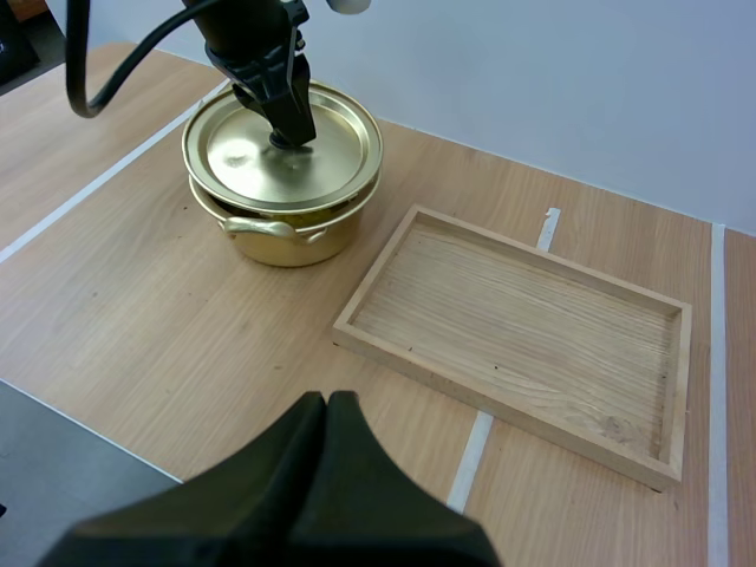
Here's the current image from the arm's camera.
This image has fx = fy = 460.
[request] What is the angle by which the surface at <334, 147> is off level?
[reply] around 10 deg
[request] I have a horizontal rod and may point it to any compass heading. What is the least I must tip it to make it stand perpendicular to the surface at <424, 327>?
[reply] around 90 deg
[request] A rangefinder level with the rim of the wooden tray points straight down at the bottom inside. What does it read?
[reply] around 17mm
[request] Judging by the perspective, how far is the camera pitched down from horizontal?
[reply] around 52 deg
